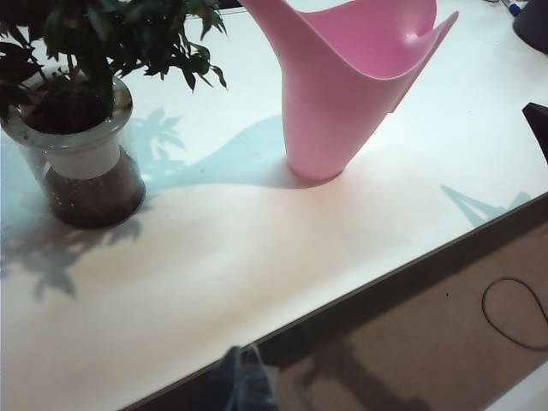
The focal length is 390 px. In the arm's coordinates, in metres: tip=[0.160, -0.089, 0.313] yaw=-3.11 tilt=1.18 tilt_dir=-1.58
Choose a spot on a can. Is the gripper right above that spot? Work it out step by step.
Can: pixel (342, 95)
Going straight down, the gripper lands: below the image
Gap right in the image ~ 0.078 m
Gap up in the image ~ 0.287 m
Image right, in the arm's axes = (cos(yaw), sin(yaw)) = (cos(-3.11), sin(-3.11)) = (-1.000, -0.032)
Image up, in the arm's axes = (-sin(yaw), cos(yaw)) = (0.032, -1.000)
Move = gap right * image right + gap up * image up = 0.078 * (-1.000, -0.032) + 0.287 * (0.032, -1.000) = (-0.069, -0.289) m
Target = tip + move = (0.160, -0.089) + (-0.069, -0.289) = (0.091, -0.378) m
Length of the move = sqrt((-0.069)**2 + (-0.289)**2) = 0.297 m
Lined up (within 0.02 m)? 0.297 >= 0.02, so no
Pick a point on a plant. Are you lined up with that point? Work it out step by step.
Plant: pixel (75, 124)
Going straight down, the gripper lands: below the image
Gap right in the image ~ -0.160 m
Gap up in the image ~ 0.241 m
Image right, in the arm's axes = (cos(yaw), sin(yaw)) = (cos(-3.11), sin(-3.11)) = (-1.000, -0.032)
Image up, in the arm's axes = (-sin(yaw), cos(yaw)) = (0.032, -1.000)
Move = gap right * image right + gap up * image up = -0.160 * (-1.000, -0.032) + 0.241 * (0.032, -1.000) = (0.168, -0.236) m
Target = tip + move = (0.160, -0.089) + (0.168, -0.236) = (0.328, -0.325) m
Length of the move = sqrt(0.168**2 + (-0.236)**2) = 0.290 m
Lined up (within 0.02 m)? 0.290 >= 0.02, so no
